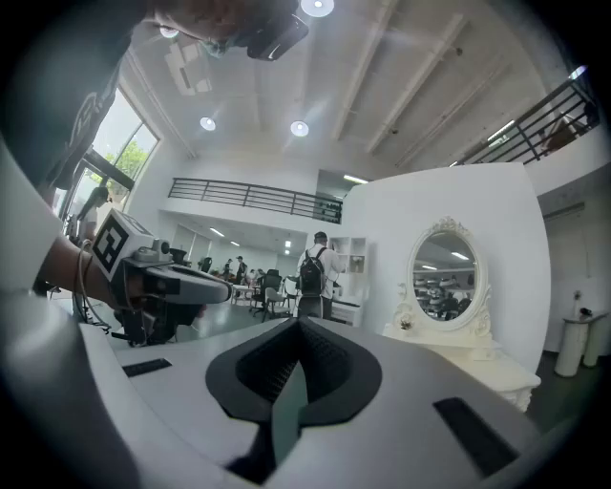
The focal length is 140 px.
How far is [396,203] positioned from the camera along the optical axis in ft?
6.400

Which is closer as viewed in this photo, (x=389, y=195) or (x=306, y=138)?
(x=389, y=195)

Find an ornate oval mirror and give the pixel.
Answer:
[447, 277]

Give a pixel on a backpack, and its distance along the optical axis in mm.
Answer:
(312, 272), 1689 mm

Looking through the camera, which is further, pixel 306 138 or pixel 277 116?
pixel 306 138

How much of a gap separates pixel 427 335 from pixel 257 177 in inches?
201.59

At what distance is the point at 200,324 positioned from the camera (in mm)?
1932

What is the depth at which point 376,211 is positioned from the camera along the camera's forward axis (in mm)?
2504

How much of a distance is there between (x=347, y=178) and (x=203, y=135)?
548.3 cm

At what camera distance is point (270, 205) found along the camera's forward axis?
4201 mm

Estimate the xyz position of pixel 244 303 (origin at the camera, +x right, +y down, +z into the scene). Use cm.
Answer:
(-172.4, 170.0, 386.3)

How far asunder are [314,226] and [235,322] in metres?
3.067

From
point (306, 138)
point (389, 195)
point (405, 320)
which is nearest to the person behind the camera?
point (405, 320)

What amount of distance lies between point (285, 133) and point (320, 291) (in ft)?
17.522

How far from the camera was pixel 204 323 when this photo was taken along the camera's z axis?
200.4 centimetres

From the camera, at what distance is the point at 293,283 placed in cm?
317.5

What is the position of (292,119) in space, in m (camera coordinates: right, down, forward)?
(-0.378, -4.095, 3.852)

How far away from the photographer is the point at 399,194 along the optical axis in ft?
6.217

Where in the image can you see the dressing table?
(477, 359)

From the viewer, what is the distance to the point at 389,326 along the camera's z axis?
769 mm
